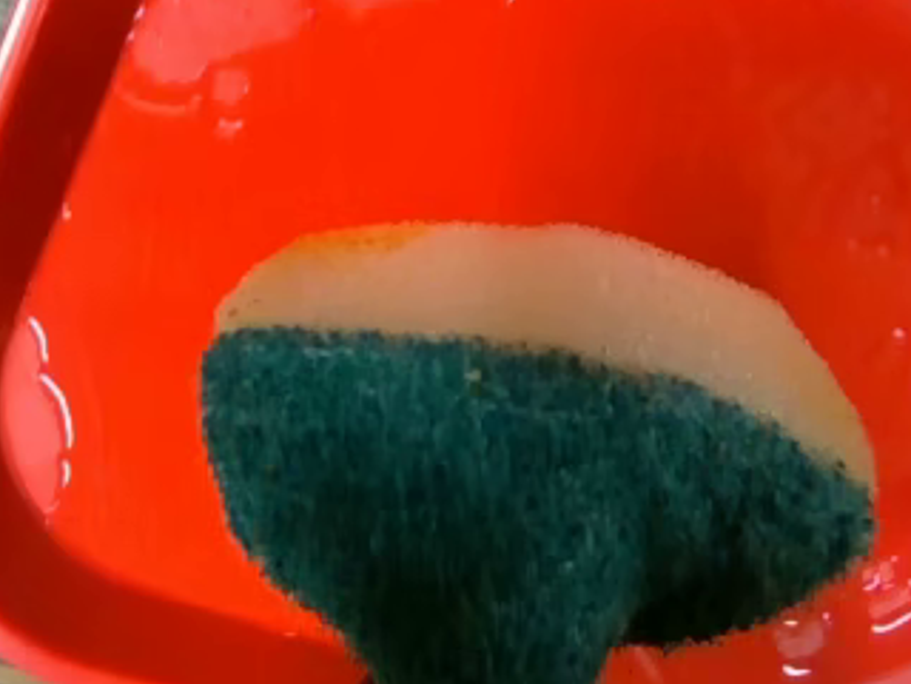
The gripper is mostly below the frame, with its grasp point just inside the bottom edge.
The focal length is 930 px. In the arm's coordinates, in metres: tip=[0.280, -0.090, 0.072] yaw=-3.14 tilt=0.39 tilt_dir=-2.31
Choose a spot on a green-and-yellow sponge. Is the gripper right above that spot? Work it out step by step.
Green-and-yellow sponge: pixel (525, 468)
Where the gripper would land: (361, 444)
Error right in the picture ~ -0.003 m
Error up in the picture ~ 0.029 m (measured in the arm's xy plane; from this camera angle, the point appears below the landing spot)
Picture right, in the arm's axes = (cos(yaw), sin(yaw)) = (cos(-3.14), sin(-3.14)) = (-1.000, -0.002)
Picture up, in the arm's axes = (-sin(yaw), cos(yaw)) = (0.002, -1.000)
Move = error right * picture right + error up * picture up = -0.003 * (-1.000, -0.002) + 0.029 * (0.002, -1.000) = (0.003, -0.029) m
Goal = tip + move = (0.280, -0.090) + (0.003, -0.029) = (0.283, -0.119) m
Length of the move = sqrt(0.003**2 + (-0.029)**2) = 0.029 m
Lined up (within 0.02 m)? 0.029 >= 0.02, so no
